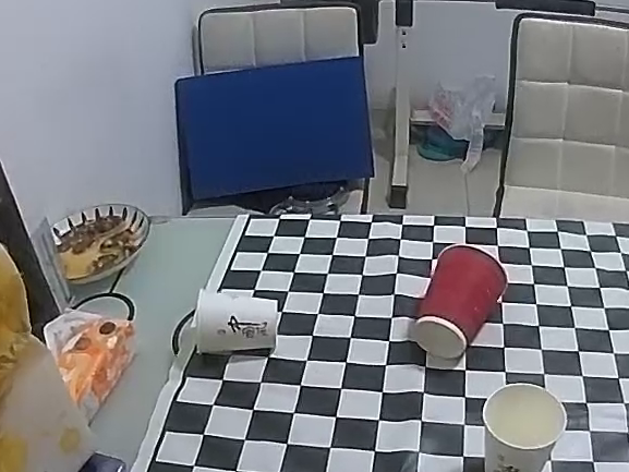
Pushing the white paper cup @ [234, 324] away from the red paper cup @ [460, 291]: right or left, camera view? Left.
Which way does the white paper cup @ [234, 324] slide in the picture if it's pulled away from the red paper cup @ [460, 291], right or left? Left.
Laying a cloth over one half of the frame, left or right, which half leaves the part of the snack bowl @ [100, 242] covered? Left.
